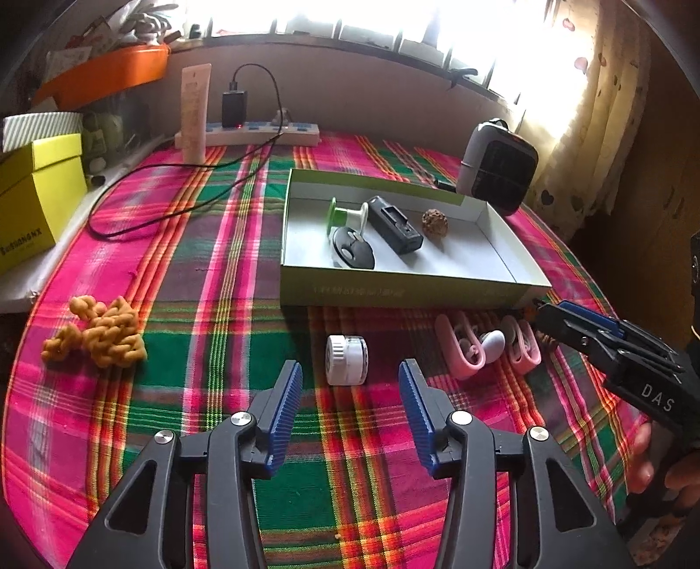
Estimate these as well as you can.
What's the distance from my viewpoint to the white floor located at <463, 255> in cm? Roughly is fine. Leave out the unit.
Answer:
26
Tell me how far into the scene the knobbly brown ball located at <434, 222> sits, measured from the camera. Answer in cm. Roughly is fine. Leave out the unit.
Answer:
25
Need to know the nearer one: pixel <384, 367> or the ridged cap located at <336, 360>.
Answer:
ridged cap located at <336, 360>
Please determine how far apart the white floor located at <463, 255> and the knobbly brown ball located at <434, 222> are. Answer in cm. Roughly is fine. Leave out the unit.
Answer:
5
